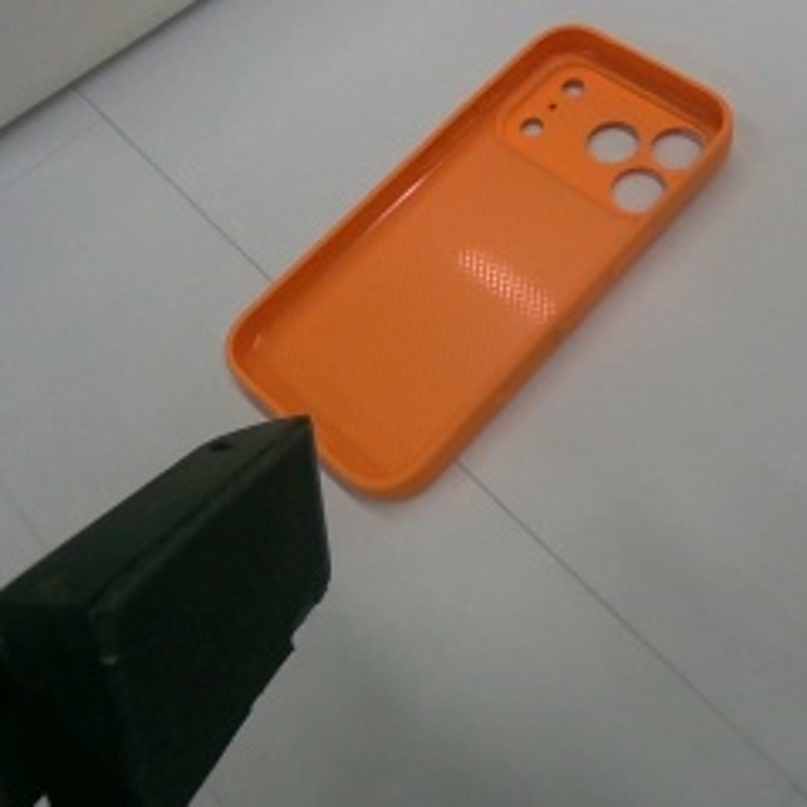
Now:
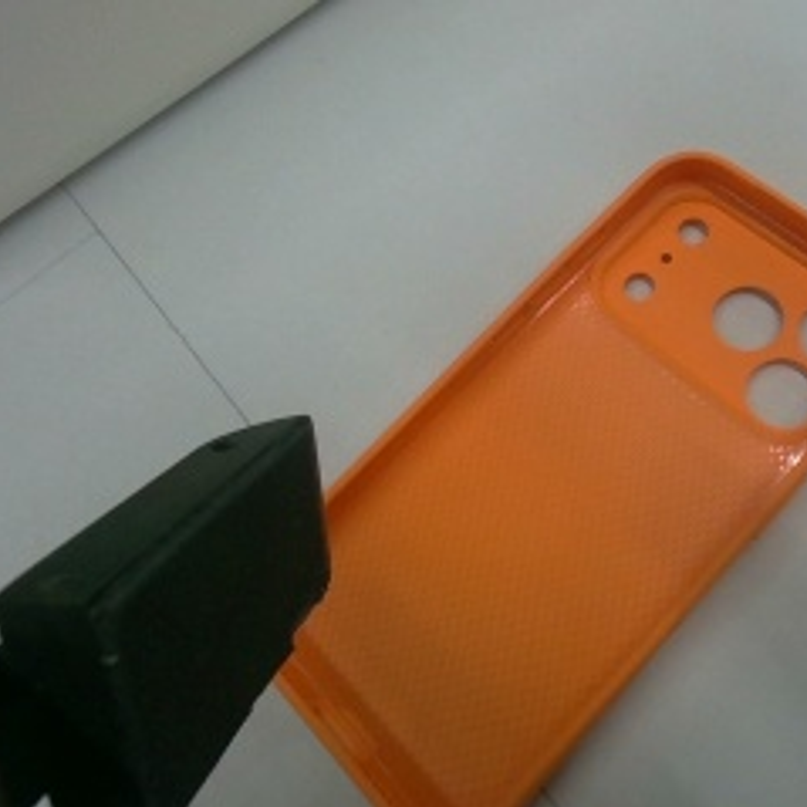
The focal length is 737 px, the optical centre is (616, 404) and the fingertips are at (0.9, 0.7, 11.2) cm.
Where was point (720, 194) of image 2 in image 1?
[592, 58]
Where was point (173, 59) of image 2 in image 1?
out of view
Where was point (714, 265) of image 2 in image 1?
[588, 108]
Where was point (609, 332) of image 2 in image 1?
[508, 157]
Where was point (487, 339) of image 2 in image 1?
[414, 161]
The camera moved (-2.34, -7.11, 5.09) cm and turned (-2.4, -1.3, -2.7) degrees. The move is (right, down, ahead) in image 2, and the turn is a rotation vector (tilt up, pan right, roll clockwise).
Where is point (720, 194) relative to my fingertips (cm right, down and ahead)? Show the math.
In image 1: (592, 58)
Lens distortion: small
Without the rotation = (592, 58) rotated by (2.4, 1.3, 2.7) degrees = (626, 19)
Shift in y = 19 − 194 = -175 px
Pixels from centre = 19 − 404 = -385 px
Depth = (focal length × move down − pixels from centre × move ahead) / shift = (737 × (-7.11) − (-385) × 5.09) / (-175) = (-5240.07 − (-1959.65)) / (-175) = -3280.42 / (-175) = 18.7 cm
Right of the camera = (x − centre x) × depth / focal length = (720 − 616) × 18.7 / 737 = 2.6 cm
Down from the camera = (y − centre y) × depth / focal length = (194 − 404) × 18.7 / 737 = -5.3 cm
From the fingertips = (right, down, depth) − fingertips = (2.6, -5.3, 18.7) − (0.9, 0.7, 11.2) = (1.7, -6.0, 7.5) cm
Between the fingers? no
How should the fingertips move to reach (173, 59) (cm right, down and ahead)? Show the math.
In image 1: out of view, so can't triangulate
Depth by eye ≈ 20.6 cm
Right of the camera ≈ -12.5 cm
Down from the camera ≈ -9.8 cm
From the fingertips = (right, down, depth) − fingertips = (-12.5, -9.8, 20.6) − (0.9, 0.7, 11.2) = (-13.4, -10.5, 9.4) cm
Between the fingers? no
